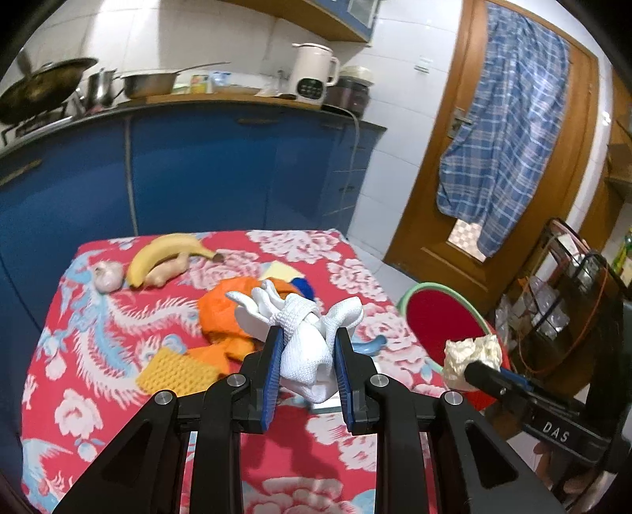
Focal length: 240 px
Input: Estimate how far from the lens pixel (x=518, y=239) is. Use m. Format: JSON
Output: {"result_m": 0.919}
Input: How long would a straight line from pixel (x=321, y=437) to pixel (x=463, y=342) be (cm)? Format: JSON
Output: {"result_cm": 16.1}
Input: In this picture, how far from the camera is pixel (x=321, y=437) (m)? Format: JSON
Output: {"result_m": 0.202}
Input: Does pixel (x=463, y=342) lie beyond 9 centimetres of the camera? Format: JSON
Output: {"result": true}
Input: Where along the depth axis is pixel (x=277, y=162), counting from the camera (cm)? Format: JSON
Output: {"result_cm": 76.3}
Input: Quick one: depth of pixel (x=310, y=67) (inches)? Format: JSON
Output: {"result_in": 28.5}
